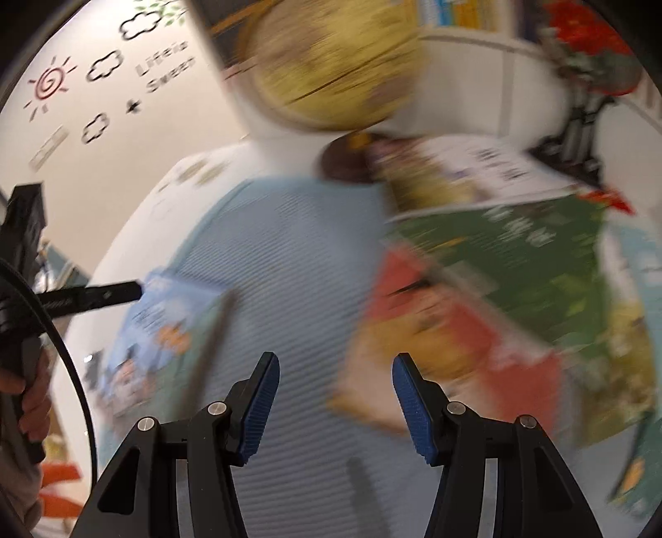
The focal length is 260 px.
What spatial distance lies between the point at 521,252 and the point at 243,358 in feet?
0.85

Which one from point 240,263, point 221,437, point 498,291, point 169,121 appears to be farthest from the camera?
point 169,121

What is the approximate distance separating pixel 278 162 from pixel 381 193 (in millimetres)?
210

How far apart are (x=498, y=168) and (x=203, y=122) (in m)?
1.77

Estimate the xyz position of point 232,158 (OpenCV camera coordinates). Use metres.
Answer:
(-0.208, -0.275, 0.447)

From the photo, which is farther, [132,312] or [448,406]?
[132,312]

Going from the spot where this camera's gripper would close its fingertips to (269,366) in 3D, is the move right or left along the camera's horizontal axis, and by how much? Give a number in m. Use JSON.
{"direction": "left", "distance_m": 0.028}

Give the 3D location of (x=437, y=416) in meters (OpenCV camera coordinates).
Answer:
(0.034, 0.040, 0.070)

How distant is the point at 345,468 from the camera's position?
147 mm

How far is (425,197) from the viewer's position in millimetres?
236

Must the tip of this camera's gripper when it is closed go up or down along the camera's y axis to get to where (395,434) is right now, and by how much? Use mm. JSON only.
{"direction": "down", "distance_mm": 61}

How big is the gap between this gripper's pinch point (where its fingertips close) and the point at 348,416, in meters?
0.07

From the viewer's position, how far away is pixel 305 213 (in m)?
0.28

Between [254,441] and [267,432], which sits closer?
[254,441]

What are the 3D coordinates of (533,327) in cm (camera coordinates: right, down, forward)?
(15.0, 2.7, 14.6)

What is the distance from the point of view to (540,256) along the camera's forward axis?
164mm

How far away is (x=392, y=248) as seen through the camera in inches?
8.86

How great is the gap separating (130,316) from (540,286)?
47.0cm

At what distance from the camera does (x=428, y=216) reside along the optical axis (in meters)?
0.22

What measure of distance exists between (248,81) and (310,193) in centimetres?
16.1

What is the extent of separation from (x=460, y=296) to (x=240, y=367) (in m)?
0.19

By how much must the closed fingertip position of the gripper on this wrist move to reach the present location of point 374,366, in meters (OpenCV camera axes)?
(0.029, 0.018, 0.051)

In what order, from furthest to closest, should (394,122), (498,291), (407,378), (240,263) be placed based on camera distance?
(394,122), (240,263), (498,291), (407,378)

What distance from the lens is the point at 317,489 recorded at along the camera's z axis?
0.459 feet

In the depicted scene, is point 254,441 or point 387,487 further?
point 387,487

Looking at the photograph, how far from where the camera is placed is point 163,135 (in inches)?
42.19

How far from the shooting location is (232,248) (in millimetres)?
286
